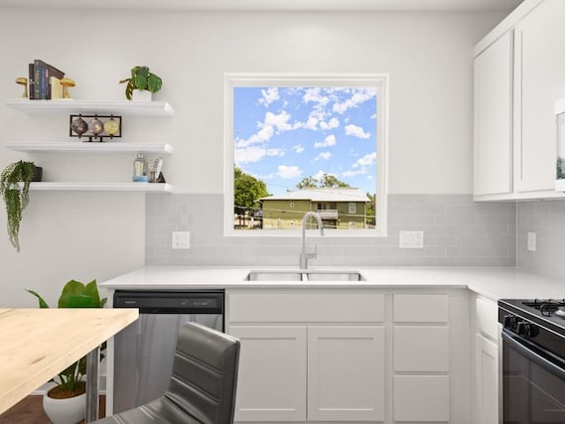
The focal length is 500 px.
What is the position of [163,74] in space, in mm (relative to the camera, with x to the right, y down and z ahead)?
(-780, -898, 3287)

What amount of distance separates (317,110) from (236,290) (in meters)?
1.43

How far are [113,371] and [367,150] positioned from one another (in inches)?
81.6

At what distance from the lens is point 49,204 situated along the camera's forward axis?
3300 mm

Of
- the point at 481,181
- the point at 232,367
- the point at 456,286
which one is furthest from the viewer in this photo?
the point at 481,181

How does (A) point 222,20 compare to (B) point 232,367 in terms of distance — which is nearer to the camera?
(B) point 232,367

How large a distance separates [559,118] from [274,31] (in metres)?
1.93

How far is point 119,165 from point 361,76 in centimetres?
169

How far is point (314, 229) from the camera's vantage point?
3379 millimetres

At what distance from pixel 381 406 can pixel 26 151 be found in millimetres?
2639

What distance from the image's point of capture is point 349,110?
3.39 m

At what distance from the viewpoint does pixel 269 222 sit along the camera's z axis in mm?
3444

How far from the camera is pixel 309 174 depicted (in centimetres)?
341

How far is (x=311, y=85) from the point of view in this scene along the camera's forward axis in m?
3.37

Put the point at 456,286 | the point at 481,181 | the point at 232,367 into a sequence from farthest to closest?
the point at 481,181
the point at 456,286
the point at 232,367

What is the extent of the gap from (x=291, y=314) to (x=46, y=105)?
6.37ft

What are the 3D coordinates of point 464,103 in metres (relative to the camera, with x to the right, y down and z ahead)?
(1.19, -0.71, 3.24)

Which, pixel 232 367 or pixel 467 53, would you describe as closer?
pixel 232 367

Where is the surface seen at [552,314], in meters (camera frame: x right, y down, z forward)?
(0.99, 0.38, 1.81)

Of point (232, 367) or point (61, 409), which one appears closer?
point (232, 367)

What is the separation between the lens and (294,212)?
343 centimetres

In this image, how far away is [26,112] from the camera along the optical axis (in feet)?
10.7

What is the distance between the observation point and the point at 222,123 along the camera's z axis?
3.29m
